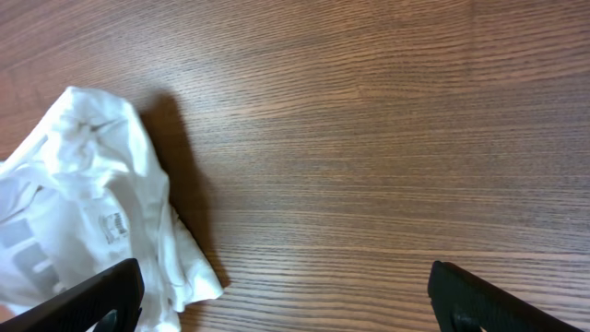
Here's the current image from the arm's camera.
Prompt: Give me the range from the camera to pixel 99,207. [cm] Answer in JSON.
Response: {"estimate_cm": 26.0}

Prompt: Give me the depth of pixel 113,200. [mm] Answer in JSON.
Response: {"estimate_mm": 255}

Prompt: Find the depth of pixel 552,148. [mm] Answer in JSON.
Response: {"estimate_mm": 194}

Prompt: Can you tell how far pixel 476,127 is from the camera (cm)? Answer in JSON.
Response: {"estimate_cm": 20.6}

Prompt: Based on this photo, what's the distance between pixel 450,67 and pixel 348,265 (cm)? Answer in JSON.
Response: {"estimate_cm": 17.4}

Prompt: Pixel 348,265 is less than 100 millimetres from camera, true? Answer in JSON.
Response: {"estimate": false}

